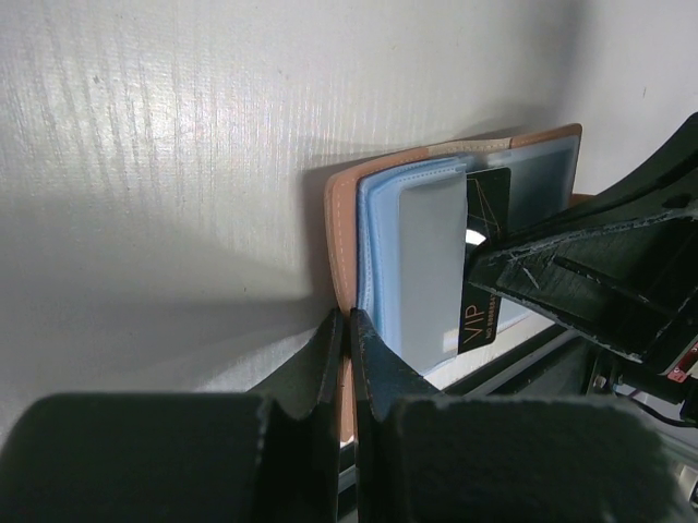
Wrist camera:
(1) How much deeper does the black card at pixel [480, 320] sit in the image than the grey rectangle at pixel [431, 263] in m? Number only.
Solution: 0.035
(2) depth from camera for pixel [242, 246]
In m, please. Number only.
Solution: 0.118
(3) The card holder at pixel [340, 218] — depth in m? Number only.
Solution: 0.130
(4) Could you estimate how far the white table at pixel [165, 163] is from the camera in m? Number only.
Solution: 0.098
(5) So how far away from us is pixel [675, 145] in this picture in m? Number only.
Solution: 0.180
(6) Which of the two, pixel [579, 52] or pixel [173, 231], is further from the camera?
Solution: pixel [579, 52]
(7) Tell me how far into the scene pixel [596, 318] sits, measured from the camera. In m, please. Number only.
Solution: 0.182
